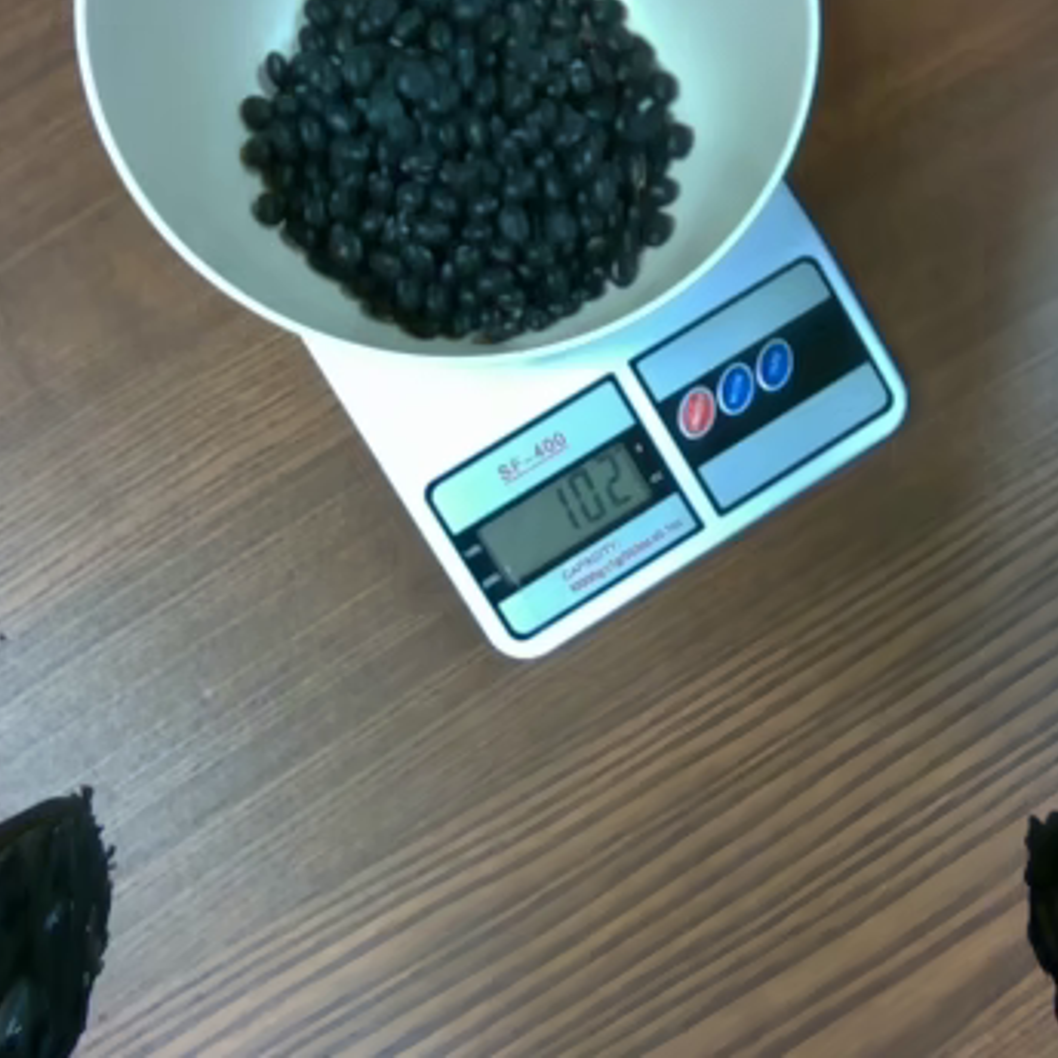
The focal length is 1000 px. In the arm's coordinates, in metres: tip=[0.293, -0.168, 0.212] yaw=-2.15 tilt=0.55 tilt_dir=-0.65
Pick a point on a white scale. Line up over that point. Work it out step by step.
White scale: pixel (585, 469)
Spot straight below the gripper: (557, 676)
Gap right in the picture: about 0.007 m
Gap up in the picture: about 0.063 m
Picture right, in the arm's axes = (cos(yaw), sin(yaw)) = (cos(-2.15), sin(-2.15)) = (-0.547, -0.837)
Picture up, in the arm's axes = (-sin(yaw), cos(yaw)) = (0.837, -0.547)
Move = gap right * picture right + gap up * picture up = 0.007 * (-0.547, -0.837) + 0.063 * (0.837, -0.547) = (0.049, -0.040) m
New position = tip + move = (0.293, -0.168) + (0.049, -0.040) = (0.342, -0.208) m
Distance to move = sqrt(0.049^2 + (-0.040)^2) = 0.063 m
Already lined up (within 0.02 m)? 0.063 >= 0.02, so no
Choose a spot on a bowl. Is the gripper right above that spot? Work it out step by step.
Bowl: pixel (182, 10)
Spot straight below the gripper: (557, 676)
Gap right in the picture: about -0.098 m
Gap up in the picture: about 0.172 m
Picture right, in the arm's axes = (cos(yaw), sin(yaw)) = (cos(-2.15), sin(-2.15)) = (-0.547, -0.837)
Picture up, in the arm's axes = (-sin(yaw), cos(yaw)) = (0.837, -0.547)
Move = gap right * picture right + gap up * picture up = -0.098 * (-0.547, -0.837) + 0.172 * (0.837, -0.547) = (0.198, -0.012) m
New position = tip + move = (0.293, -0.168) + (0.198, -0.012) = (0.491, -0.180) m
Distance to move = sqrt(0.198^2 + (-0.012)^2) = 0.198 m
Lined up (within 0.02 m)? 0.198 >= 0.02, so no
